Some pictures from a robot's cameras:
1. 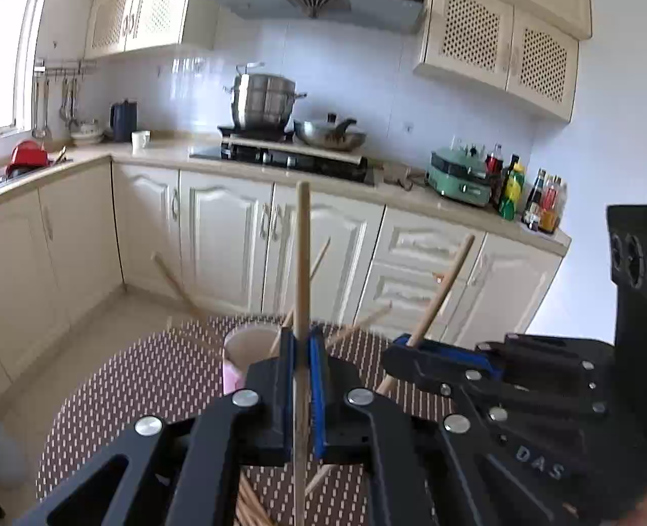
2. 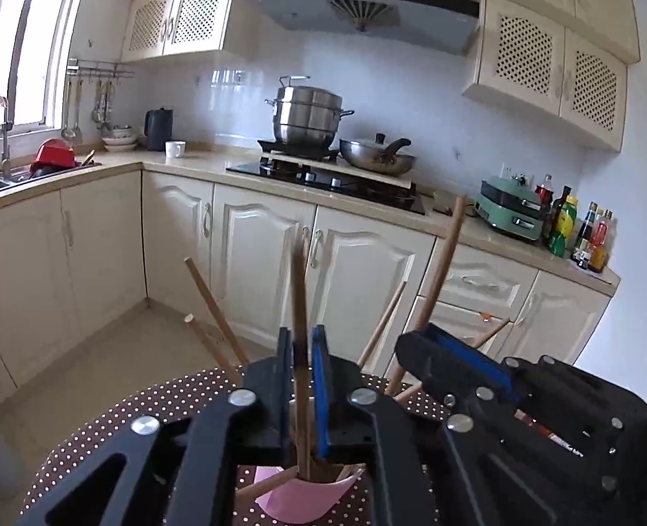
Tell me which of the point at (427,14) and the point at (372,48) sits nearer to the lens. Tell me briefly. The nearer one is the point at (427,14).
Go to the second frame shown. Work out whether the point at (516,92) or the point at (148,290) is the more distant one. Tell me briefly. I think the point at (148,290).
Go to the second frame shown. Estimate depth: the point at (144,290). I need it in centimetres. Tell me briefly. 139.4cm or so.
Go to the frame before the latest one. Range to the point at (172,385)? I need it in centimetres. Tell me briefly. 34.5cm or so.
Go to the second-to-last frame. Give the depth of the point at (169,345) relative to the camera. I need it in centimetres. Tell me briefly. 40.4cm.
